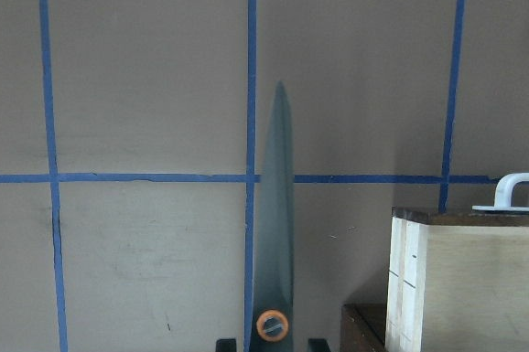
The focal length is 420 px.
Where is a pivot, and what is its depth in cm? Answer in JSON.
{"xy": [274, 324], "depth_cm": 14.1}
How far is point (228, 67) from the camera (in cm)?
50.2
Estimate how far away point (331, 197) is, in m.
0.527
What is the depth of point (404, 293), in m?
0.403
